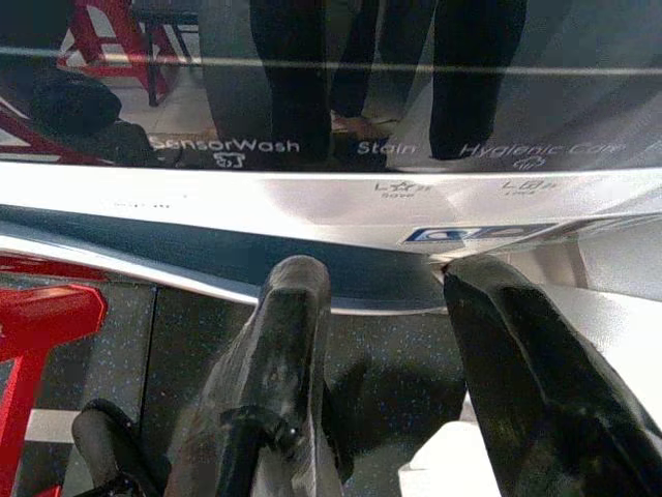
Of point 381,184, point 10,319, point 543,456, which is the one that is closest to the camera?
point 543,456

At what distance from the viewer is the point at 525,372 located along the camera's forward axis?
0.06m

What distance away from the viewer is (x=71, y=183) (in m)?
0.11

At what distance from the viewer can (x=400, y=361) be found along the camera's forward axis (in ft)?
2.10

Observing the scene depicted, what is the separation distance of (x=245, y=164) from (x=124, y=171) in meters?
0.03

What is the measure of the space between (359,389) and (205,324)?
0.834 ft

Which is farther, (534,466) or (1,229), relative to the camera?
(1,229)

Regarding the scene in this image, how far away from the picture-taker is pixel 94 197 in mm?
120

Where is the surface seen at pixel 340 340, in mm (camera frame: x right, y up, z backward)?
(14, -147, -645)

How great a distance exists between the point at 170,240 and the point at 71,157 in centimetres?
6.3

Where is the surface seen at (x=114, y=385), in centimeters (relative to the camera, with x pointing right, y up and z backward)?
(-33.4, -21.7, -64.2)

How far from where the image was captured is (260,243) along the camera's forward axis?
16.8 centimetres

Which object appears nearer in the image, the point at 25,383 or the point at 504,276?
the point at 504,276

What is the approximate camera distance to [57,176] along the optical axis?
0.348 feet

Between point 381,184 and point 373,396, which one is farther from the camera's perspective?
point 373,396

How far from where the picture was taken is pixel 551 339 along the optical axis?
2.50 inches

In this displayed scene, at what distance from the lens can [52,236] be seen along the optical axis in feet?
0.48

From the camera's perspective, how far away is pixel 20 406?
0.53 m

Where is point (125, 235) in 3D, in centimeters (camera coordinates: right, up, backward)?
(-7.5, 0.3, -15.2)

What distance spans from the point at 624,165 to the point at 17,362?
2.124 ft

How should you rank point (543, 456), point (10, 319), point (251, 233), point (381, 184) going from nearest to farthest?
point (543, 456) < point (381, 184) < point (251, 233) < point (10, 319)

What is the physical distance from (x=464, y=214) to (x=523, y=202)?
20mm

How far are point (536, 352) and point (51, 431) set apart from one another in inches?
30.95
